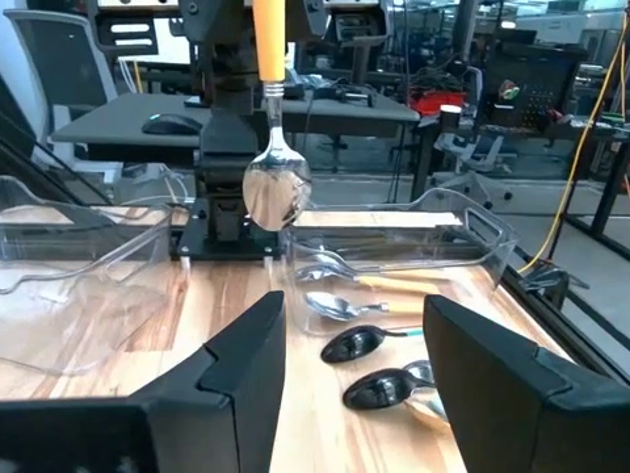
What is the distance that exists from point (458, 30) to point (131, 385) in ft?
11.86

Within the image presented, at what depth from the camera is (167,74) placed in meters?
2.81

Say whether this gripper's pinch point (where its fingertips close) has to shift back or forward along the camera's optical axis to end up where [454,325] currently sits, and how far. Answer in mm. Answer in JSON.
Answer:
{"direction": "back", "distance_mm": 23}

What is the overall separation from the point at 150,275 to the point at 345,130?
0.61 meters

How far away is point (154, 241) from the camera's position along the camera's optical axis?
435mm

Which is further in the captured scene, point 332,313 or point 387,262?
point 387,262

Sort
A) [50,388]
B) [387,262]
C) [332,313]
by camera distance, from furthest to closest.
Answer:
[387,262] → [332,313] → [50,388]

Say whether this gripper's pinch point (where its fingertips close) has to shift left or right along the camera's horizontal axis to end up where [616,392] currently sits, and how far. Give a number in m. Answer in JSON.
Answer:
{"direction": "right", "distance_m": 0.031}

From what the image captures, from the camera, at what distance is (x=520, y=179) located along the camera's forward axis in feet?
11.71

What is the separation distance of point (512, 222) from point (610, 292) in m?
0.94

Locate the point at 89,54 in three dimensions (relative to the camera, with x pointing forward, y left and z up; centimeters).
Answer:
(171.7, 90.5, 73.1)

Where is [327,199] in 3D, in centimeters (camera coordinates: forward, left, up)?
(308.3, -9.3, 27.0)

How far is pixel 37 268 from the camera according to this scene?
0.52m

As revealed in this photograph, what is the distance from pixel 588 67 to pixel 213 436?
106.48 inches

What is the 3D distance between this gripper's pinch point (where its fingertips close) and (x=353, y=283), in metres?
0.41

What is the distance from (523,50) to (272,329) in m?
2.31

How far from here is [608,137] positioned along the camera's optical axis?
7.835ft

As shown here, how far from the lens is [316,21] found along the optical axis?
261 mm

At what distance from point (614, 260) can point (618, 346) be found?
3.395 feet

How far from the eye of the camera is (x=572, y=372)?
6.5 centimetres

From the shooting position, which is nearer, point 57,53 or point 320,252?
point 320,252

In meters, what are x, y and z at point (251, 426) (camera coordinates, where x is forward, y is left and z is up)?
(0.069, 0.010, -0.031)

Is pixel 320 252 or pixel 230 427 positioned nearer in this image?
pixel 230 427

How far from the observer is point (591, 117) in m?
2.17

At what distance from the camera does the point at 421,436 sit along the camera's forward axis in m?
0.34

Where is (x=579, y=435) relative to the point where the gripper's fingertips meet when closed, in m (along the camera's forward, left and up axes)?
(-0.057, -0.020, -0.007)

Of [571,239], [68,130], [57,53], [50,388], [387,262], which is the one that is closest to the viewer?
[50,388]
